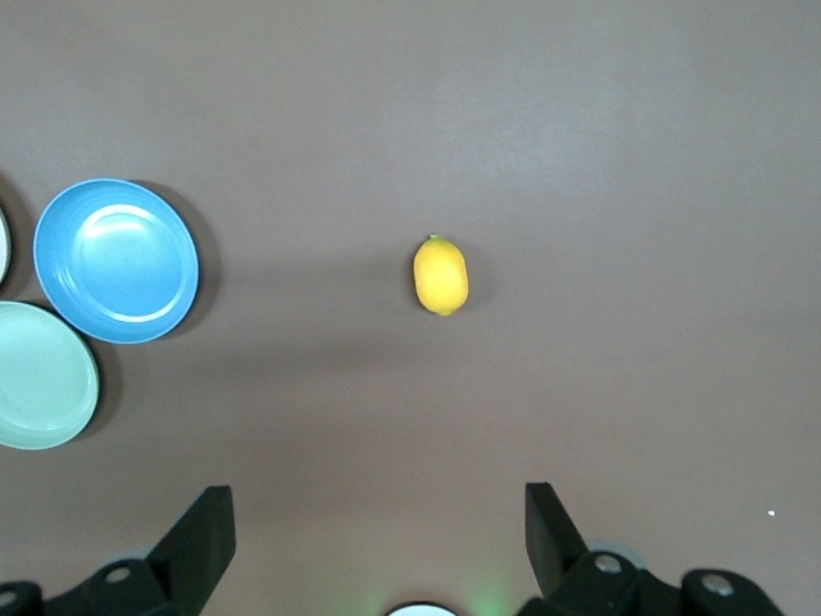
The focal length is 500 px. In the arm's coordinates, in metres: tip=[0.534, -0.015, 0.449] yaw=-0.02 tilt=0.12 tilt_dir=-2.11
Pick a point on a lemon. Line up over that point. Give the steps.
Lemon: at (440, 272)
Going straight down, the gripper lands at: (420, 286)
Error right in the picture ~ 0.022 m
Error up in the picture ~ 0.017 m
Picture right, in the arm's axes = (cos(yaw), sin(yaw)) = (cos(-0.02), sin(-0.02)) = (1.000, -0.020)
Picture up, in the arm's axes = (-sin(yaw), cos(yaw)) = (0.020, 1.000)
Move = error right * picture right + error up * picture up = 0.022 * (1.000, -0.020) + 0.017 * (0.020, 1.000) = (0.022, 0.017) m
Goal = tip + move = (0.534, -0.015) + (0.022, 0.017) = (0.556, 0.002) m
Length of the move = sqrt(0.022**2 + 0.017**2) = 0.028 m
Already lined up (within 0.02 m)? 0.028 >= 0.02, so no
